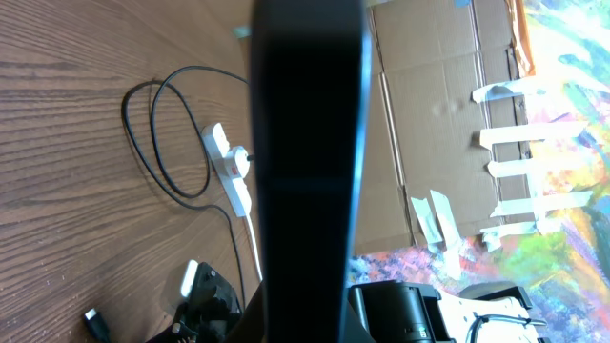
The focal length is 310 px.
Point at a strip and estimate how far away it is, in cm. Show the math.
Location: (551, 130)
Edges: (479, 140), (582, 129)
Apparent size = sqrt((582 - 479)^2 + (140 - 129)^2) = 104 px
Physical size ≈ 33.1 cm
Distance from the camera = focal length * physical size / apparent size = 310 * 33.1 / 104 = 98.7 cm
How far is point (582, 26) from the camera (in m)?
0.953
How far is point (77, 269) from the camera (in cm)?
26.1
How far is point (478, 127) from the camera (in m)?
1.025
